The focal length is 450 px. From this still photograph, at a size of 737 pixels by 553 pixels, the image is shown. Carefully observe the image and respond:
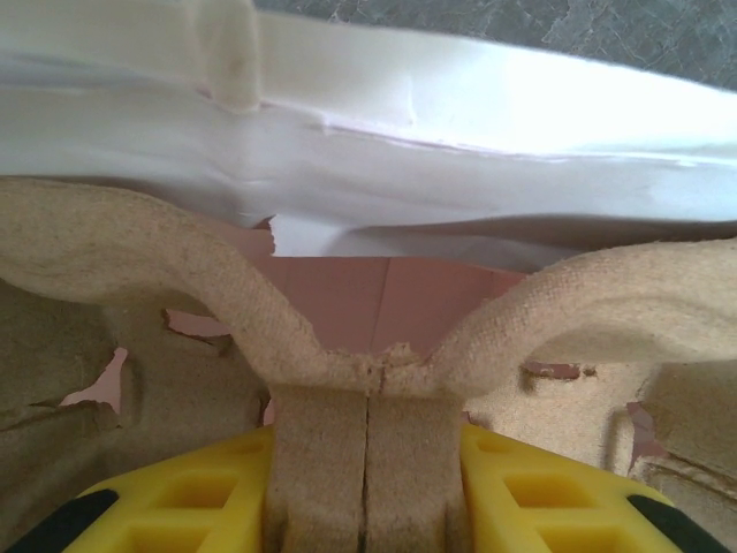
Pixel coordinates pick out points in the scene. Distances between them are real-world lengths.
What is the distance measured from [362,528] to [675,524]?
40 mm

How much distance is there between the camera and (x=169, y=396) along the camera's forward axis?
17.0cm

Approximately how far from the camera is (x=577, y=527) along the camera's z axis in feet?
0.19

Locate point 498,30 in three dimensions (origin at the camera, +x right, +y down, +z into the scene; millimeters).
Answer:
(90, -164, 298)

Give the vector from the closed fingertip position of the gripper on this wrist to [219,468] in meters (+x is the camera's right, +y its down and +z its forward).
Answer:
(-0.024, -0.005, -0.022)

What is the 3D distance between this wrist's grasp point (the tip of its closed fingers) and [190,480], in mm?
37

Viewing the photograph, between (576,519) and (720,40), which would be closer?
(576,519)

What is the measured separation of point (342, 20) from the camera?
0.28 m

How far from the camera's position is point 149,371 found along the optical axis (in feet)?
0.56

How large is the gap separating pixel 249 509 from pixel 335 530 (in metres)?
0.01

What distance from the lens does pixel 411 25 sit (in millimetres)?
290

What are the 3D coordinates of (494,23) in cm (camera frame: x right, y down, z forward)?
(8.7, -16.8, 29.7)

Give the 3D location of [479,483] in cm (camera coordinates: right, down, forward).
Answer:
(1.7, 3.0, 6.6)

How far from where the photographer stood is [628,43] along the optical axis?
1.023ft

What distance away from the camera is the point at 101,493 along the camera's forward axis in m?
0.06

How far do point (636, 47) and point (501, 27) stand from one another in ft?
0.33

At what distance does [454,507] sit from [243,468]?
1.28 inches

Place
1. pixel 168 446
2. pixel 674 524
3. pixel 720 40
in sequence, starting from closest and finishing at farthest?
1. pixel 674 524
2. pixel 168 446
3. pixel 720 40

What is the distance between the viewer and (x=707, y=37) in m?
0.32

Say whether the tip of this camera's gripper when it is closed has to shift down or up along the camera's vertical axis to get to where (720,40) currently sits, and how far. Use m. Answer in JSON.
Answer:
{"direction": "up", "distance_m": 0.204}

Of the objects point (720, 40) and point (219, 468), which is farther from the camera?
point (720, 40)

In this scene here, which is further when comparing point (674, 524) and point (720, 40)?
point (720, 40)

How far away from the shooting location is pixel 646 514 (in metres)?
0.06

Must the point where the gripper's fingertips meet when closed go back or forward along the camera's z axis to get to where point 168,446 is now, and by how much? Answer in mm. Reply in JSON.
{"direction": "forward", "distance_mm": 77}

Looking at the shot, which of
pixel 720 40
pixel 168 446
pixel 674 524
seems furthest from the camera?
pixel 720 40
